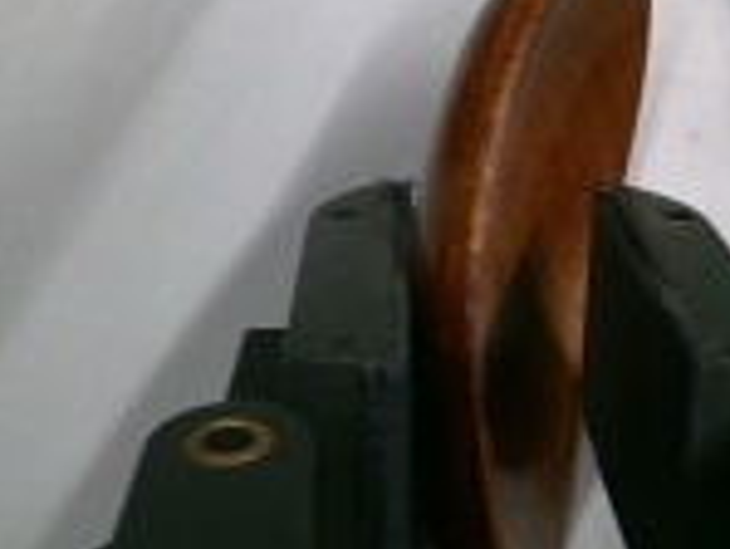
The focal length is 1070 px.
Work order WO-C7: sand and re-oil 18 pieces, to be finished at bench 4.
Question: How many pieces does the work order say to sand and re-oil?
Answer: The work order says to sand and re-oil 18 pieces.

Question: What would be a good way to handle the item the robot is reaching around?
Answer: Grip it gently by the rim

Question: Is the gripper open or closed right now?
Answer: Partly open, around an object

Question: Let me know the depth of the spot at [105, 12].
Answer: 126mm.

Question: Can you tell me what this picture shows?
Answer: Two dark gripper fingers are positioned on either side of a glossy brown, wooden-looking curved object, with a pale whitish surface behind it.

